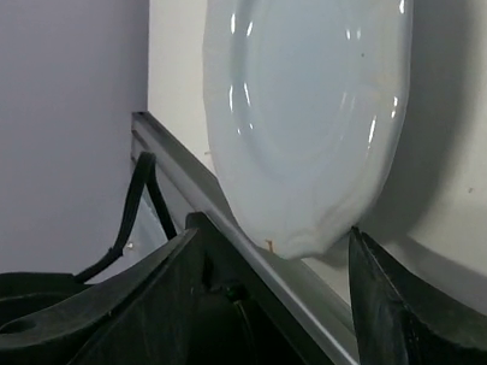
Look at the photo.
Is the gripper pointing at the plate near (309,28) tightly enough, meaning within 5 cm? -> yes
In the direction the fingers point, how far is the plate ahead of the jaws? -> about 7.4 cm
